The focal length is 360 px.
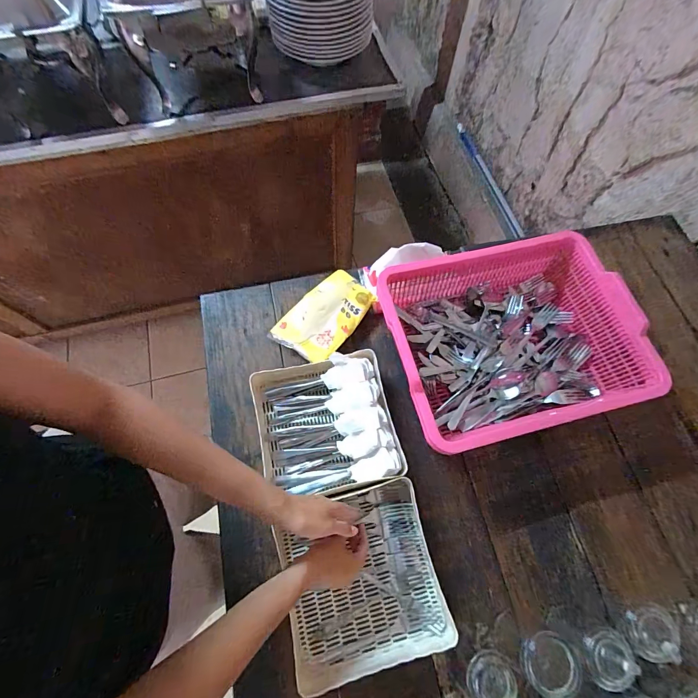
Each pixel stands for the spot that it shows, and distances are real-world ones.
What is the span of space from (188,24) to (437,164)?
1.416 metres

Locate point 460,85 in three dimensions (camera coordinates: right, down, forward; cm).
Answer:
(48.9, -116.1, 157.0)

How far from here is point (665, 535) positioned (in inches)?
22.10

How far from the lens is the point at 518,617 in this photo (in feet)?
1.685

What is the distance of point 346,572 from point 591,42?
1420mm

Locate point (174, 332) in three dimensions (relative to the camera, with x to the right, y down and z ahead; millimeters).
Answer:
(-671, -62, 1371)

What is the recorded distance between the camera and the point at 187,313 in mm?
1350

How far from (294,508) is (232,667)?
0.486 feet

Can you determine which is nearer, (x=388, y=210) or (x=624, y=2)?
(x=624, y=2)

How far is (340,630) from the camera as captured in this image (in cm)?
50.1

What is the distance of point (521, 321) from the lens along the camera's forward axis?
2.142 feet

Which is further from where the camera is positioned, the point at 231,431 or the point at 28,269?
the point at 28,269

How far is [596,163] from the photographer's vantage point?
1058 mm

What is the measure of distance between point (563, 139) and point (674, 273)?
0.636m

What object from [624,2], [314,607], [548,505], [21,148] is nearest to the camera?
[314,607]

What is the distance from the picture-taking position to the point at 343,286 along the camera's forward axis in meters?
0.680

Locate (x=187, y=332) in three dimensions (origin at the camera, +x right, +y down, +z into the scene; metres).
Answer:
(-0.626, -0.064, 1.384)

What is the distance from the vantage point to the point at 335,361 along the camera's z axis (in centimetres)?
59.9

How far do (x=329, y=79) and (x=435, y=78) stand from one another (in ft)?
4.100

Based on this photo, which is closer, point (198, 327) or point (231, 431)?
point (231, 431)

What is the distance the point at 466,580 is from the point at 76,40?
1.054 metres

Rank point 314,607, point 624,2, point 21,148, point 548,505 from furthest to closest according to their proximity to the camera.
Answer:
point 624,2
point 21,148
point 548,505
point 314,607

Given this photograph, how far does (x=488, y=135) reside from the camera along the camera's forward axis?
1.501 meters
